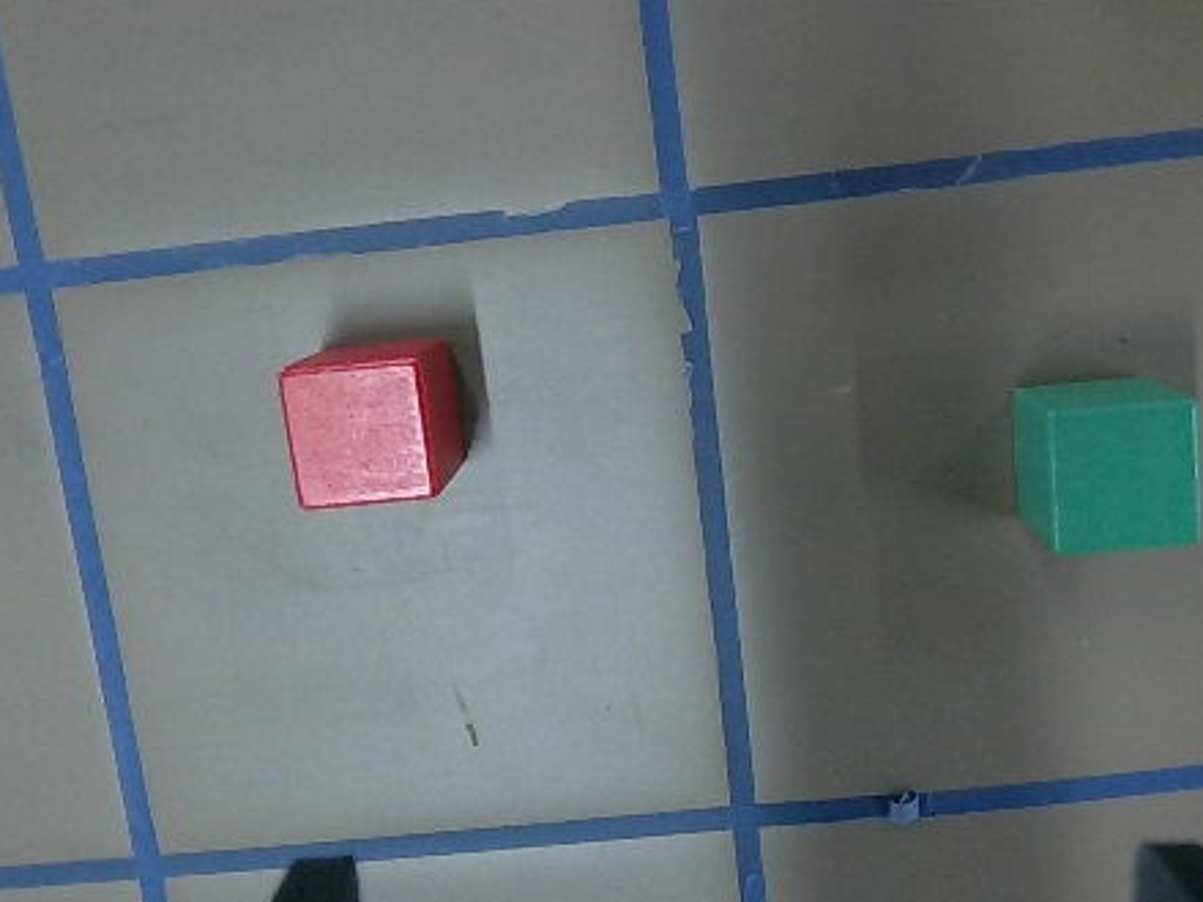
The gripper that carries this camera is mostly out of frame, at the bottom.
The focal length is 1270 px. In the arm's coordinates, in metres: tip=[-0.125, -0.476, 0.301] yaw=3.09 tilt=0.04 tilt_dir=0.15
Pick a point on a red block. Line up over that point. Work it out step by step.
Red block: at (373, 411)
Spot straight below the gripper: (712, 474)
Gap right in the picture ≈ -0.112 m
Gap up in the picture ≈ 0.032 m
Picture right, in the arm's axes = (cos(yaw), sin(yaw)) = (cos(3.09), sin(3.09)) = (-0.999, 0.052)
Picture up, in the arm's axes = (-sin(yaw), cos(yaw)) = (-0.052, -0.999)
Move = gap right × picture right + gap up × picture up = -0.112 × (-0.999, 0.052) + 0.032 × (-0.052, -0.999) = (0.110, -0.038) m
New position = tip + move = (-0.125, -0.476) + (0.110, -0.038) = (-0.015, -0.514) m
Distance to move = √(0.110² + (-0.038)²) = 0.116 m
Lined up before the move (within 0.02 m)? 0.116 ≥ 0.02, so no
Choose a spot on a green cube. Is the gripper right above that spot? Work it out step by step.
Green cube: at (1108, 466)
Spot straight below the gripper: (712, 474)
Gap right in the picture ≈ 0.130 m
Gap up in the picture ≈ 0.008 m
Picture right, in the arm's axes = (cos(yaw), sin(yaw)) = (cos(3.09), sin(3.09)) = (-0.999, 0.052)
Picture up, in the arm's axes = (-sin(yaw), cos(yaw)) = (-0.052, -0.999)
Move = gap right × picture right + gap up × picture up = 0.130 × (-0.999, 0.052) + 0.008 × (-0.052, -0.999) = (-0.130, -0.001) m
New position = tip + move = (-0.125, -0.476) + (-0.130, -0.001) = (-0.255, -0.477) m
Distance to move = √((-0.130)² + (-0.001)²) = 0.130 m
Lined up (within 0.02 m)? 0.130 ≥ 0.02, so no
